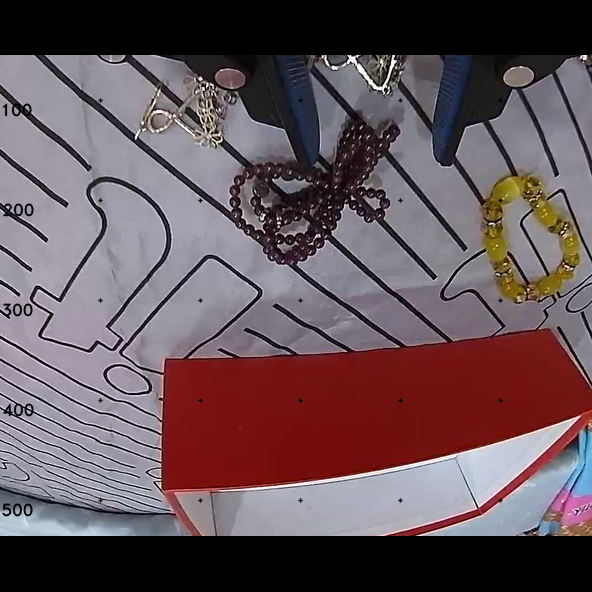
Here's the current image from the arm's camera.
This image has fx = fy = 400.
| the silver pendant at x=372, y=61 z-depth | 0.109m |
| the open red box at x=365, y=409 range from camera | 0.172m |
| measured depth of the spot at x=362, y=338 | 0.194m |
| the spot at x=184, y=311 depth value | 0.168m |
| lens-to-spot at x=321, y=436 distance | 0.161m |
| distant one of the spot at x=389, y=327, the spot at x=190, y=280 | the spot at x=389, y=327 |
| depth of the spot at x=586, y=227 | 0.166m |
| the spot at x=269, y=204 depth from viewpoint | 0.141m |
